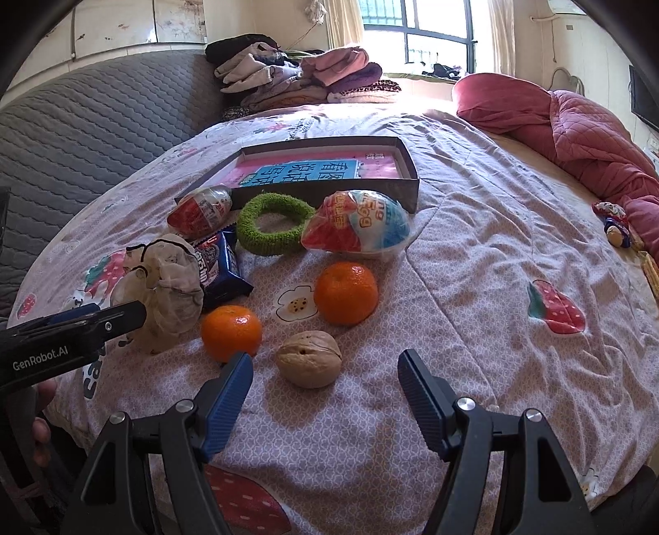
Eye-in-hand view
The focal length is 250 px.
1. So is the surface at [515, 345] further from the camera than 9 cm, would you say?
Yep.
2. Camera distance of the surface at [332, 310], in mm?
Looks like 149 mm.
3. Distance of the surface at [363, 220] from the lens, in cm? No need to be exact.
Roughly 16 cm.
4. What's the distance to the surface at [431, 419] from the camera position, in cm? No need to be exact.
Depth: 7 cm.
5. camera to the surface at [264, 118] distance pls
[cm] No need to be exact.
It's about 79 cm away.
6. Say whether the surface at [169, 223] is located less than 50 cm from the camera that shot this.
Yep.
